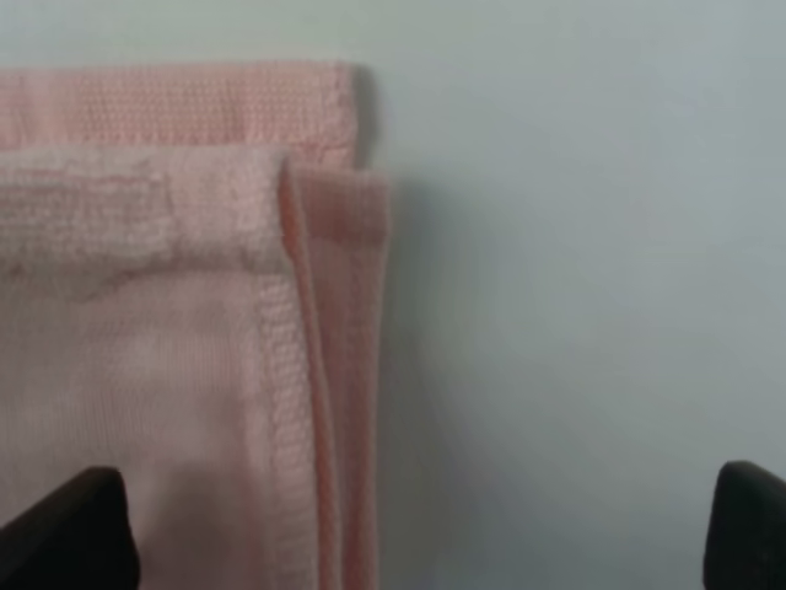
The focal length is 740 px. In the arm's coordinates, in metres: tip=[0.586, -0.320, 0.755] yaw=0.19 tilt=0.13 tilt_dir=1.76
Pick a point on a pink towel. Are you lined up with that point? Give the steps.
Pink towel: pixel (292, 105)
Going straight down, the gripper lands at: (414, 397)
Offset right in the picture ~ -0.023 m
Offset up in the picture ~ 0.060 m
Picture right, in the arm's axes = (cos(yaw), sin(yaw)) = (cos(0.19), sin(0.19)) = (0.982, 0.189)
Picture up, in the arm's axes = (-sin(yaw), cos(yaw)) = (-0.189, 0.982)
Move = offset right * picture right + offset up * picture up = -0.023 * (0.982, 0.189) + 0.060 * (-0.189, 0.982) = (-0.034, 0.055) m
Goal = tip + move = (0.586, -0.320) + (-0.034, 0.055) = (0.552, -0.265) m
Length of the move = sqrt((-0.034)**2 + 0.055**2) = 0.065 m
Lined up (within 0.02 m)? 0.065 >= 0.02, so no
